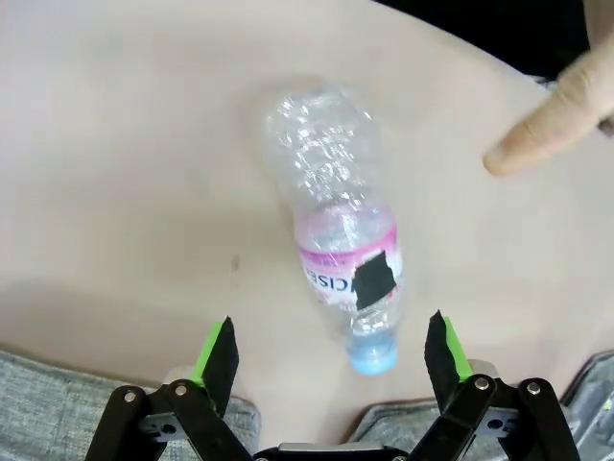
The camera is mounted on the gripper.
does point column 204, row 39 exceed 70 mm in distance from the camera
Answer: yep
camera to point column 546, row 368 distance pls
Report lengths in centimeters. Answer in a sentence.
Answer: The distance between the lens and point column 546, row 368 is 33 cm.
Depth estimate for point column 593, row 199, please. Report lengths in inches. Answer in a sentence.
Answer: The camera sees point column 593, row 199 at a depth of 10 in.
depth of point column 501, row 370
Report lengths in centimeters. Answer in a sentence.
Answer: In camera coordinates, point column 501, row 370 has a depth of 31 cm.
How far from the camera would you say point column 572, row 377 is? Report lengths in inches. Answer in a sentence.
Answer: From the lens, point column 572, row 377 is about 15 in away.
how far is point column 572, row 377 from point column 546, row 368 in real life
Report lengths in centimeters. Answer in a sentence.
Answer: From point column 546, row 368 to point column 572, row 377 it is 11 cm.
